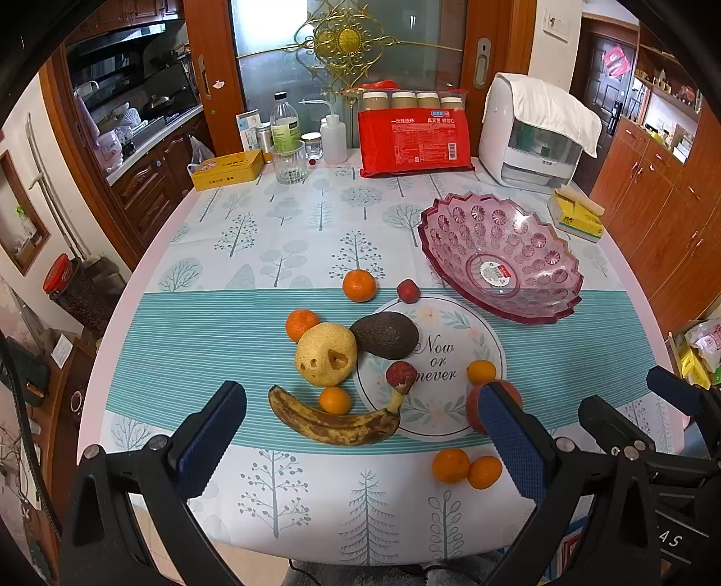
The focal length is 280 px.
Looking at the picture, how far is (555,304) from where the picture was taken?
322 millimetres

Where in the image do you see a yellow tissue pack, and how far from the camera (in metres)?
[577, 217], 0.455 metres

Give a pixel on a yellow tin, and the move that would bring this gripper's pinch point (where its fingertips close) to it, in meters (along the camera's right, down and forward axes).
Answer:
(228, 169), offset (-0.323, -0.372, 0.443)

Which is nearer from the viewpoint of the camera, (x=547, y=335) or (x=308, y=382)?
(x=308, y=382)

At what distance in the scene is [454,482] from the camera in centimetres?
23.2

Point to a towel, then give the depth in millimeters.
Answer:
[547,108], 382 millimeters

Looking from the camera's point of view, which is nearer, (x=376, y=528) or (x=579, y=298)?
(x=376, y=528)

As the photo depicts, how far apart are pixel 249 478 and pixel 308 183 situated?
0.576 metres

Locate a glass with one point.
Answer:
(288, 162)

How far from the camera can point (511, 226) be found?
17.20 inches

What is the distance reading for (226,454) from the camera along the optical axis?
26.5 centimetres

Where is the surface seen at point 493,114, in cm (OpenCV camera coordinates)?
(32.4, -46.2, 49.2)

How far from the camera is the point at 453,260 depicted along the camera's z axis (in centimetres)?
41.2

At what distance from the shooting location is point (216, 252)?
0.457 metres

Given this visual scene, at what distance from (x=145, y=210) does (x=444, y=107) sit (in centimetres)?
149.7

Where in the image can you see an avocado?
[384,334]

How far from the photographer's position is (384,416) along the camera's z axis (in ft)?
0.820

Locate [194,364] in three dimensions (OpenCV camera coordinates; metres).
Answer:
(-0.227, 0.082, 0.331)

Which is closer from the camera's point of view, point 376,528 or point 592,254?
point 376,528

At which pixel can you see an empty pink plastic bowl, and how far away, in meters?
(500, 256), 0.438 meters

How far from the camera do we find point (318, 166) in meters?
0.630

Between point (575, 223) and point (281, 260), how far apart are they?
2.065 ft

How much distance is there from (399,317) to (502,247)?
0.271 m
